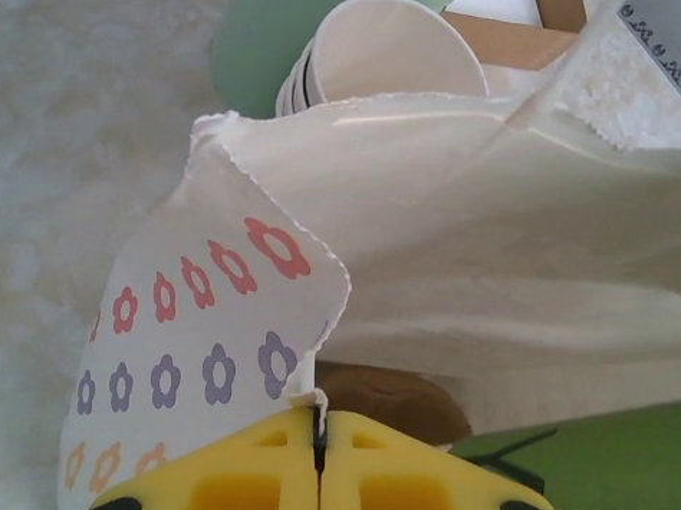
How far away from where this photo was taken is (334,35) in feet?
0.815

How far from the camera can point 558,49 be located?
18.98 inches

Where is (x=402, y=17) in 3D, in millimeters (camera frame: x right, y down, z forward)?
(29, -111, 261)

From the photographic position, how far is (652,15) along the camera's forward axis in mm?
650

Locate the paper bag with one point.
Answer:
(211, 318)

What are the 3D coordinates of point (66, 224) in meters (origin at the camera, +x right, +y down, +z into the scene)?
(-0.158, -0.017, 0.319)

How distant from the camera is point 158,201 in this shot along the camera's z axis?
34.6cm

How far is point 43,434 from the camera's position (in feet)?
0.952

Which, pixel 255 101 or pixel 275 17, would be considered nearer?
pixel 275 17

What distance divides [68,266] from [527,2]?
451 millimetres

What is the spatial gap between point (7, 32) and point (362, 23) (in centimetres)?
22.6

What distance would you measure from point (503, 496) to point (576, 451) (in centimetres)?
8.1

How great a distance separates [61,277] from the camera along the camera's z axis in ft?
1.021

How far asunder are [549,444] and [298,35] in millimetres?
232

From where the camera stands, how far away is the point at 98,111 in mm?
341

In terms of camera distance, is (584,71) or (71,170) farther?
(584,71)

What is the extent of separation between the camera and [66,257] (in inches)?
12.39

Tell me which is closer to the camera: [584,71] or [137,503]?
[137,503]
